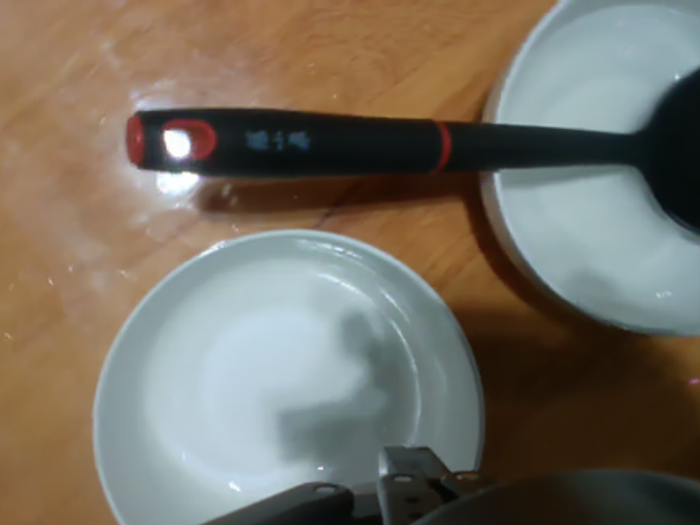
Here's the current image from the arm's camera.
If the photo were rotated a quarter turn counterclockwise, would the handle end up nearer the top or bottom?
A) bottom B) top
A
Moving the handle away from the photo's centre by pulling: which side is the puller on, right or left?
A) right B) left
B
